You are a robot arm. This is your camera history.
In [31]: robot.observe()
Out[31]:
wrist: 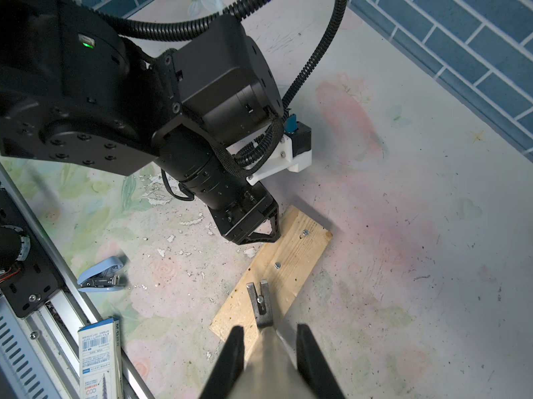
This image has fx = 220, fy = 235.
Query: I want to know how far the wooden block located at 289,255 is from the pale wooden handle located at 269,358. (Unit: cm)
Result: 26.0 cm.
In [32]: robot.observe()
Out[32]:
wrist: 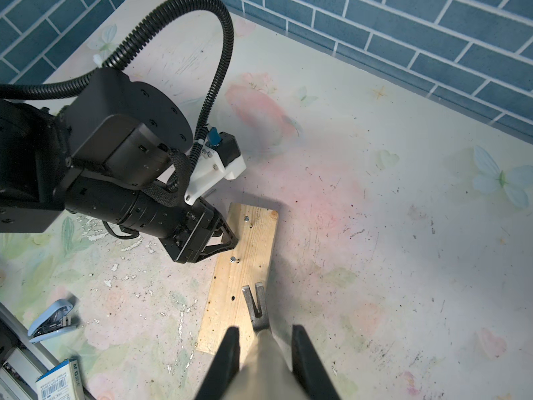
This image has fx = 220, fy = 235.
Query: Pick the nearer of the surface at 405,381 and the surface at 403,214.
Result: The surface at 405,381.
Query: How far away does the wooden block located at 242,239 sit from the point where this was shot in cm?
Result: 34.1 cm.
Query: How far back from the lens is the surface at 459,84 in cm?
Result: 44.4 cm.
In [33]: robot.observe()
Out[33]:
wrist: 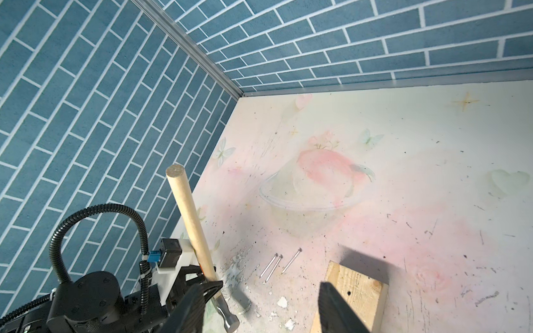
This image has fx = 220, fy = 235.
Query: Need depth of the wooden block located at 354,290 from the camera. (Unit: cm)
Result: 32.0 cm.
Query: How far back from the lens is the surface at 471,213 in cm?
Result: 31.4 cm.
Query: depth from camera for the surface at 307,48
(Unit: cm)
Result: 51.9 cm.
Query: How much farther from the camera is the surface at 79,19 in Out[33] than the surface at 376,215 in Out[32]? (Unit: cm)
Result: 14.4 cm.
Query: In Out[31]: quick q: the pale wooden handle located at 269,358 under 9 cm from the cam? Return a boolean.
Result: True
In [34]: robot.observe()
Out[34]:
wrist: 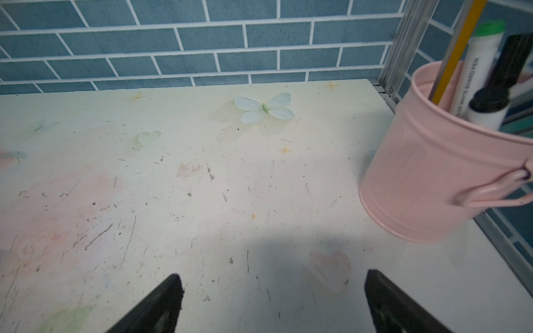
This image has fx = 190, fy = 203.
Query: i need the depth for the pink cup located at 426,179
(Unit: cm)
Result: 13.3 cm.
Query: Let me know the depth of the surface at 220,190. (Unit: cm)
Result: 22.4 cm.
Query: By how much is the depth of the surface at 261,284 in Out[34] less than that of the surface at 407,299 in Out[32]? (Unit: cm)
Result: 18.6 cm.
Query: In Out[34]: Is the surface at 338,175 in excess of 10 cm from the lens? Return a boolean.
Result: True
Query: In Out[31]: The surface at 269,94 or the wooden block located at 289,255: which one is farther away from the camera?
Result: The wooden block located at 289,255.
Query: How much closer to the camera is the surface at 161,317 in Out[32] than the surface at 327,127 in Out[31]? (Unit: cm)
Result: 8.2 cm.
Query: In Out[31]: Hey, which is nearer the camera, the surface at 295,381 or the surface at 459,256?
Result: The surface at 295,381.
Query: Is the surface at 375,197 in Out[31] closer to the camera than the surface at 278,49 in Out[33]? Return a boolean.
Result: True
